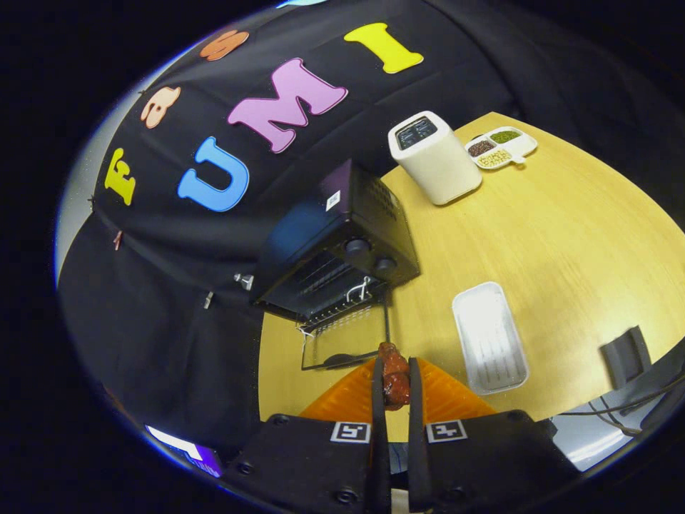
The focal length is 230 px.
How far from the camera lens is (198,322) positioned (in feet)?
3.265

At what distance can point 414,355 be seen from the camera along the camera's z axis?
0.314 metres

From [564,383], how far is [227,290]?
4.232 feet

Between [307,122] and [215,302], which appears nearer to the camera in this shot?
[307,122]

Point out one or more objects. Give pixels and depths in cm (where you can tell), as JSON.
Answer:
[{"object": "empty white tray", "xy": [489, 337], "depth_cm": 22.9}, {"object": "wooden table", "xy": [572, 235], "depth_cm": 20.2}, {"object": "white pop-up toaster", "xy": [435, 157], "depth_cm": 33.2}, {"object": "black toaster oven", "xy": [340, 243], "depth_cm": 32.4}, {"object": "wire rack", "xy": [330, 317]}]

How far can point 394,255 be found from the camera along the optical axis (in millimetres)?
347

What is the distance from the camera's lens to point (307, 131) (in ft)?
2.284

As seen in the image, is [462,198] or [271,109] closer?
[462,198]

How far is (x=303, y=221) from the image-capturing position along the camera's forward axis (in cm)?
43.0

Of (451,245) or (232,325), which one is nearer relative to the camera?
(451,245)

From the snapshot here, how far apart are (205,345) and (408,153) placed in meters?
1.233

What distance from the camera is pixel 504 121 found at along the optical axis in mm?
414

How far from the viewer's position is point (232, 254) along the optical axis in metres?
1.017

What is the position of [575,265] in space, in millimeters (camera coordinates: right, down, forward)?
(290, 9, 185)

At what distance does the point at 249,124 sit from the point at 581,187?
93.9cm

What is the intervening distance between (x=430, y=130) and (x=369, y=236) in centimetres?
26.6

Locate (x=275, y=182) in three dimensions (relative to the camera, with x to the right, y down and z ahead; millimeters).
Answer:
(-270, -323, 833)

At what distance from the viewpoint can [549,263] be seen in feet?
0.717
